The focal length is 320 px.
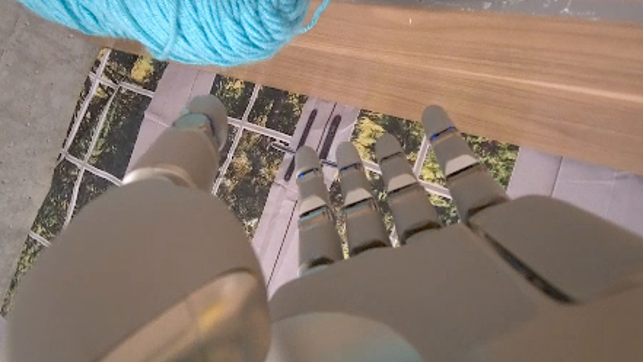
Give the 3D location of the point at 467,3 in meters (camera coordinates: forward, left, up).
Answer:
(0.229, -0.103, 0.116)

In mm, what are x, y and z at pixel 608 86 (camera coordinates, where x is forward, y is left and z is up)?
(261, -227, 69)

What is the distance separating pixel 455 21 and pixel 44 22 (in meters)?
0.960

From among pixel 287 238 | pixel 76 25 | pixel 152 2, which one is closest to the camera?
pixel 152 2

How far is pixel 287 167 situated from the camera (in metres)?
0.552

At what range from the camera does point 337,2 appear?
28.0 centimetres

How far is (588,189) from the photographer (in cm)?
41.3

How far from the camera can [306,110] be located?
567mm

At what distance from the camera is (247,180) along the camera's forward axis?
581 mm

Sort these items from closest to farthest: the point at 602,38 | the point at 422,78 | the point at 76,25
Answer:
the point at 602,38 → the point at 76,25 → the point at 422,78

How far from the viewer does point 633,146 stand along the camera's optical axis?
0.336 meters

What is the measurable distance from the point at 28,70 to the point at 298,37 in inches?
31.20

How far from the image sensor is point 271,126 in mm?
586

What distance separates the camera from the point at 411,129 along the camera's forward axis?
496 mm

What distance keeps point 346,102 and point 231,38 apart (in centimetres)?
35.5

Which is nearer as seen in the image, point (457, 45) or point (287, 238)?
point (457, 45)

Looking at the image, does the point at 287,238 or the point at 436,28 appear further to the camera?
the point at 287,238

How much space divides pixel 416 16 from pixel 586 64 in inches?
5.10

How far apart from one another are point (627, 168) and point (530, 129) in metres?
0.119

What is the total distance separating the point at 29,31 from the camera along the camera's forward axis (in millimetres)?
738

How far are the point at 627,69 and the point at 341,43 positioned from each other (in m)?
0.235

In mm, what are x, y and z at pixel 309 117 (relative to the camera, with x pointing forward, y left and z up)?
(561, 21, 102)

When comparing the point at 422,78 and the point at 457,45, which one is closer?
the point at 457,45
